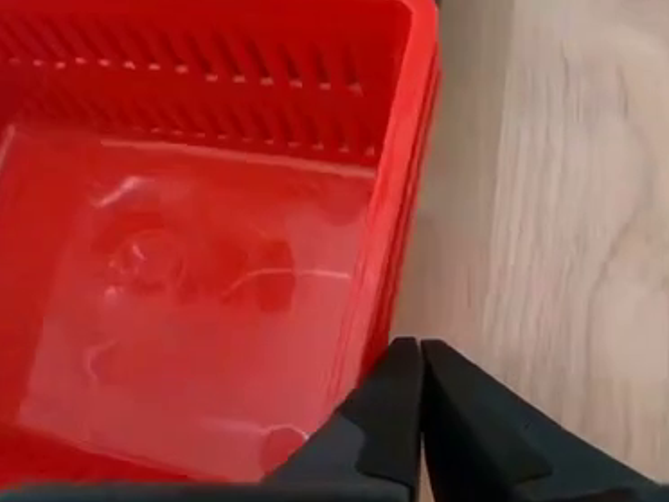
Looking through the camera, the red basket @ (126, 229) is about 17.2 cm away.
A string stretched from the surface at (570, 69) to the red basket @ (126, 229) would measure 13.6 cm.
The depth at the surface at (15, 288) is 17.4 cm.
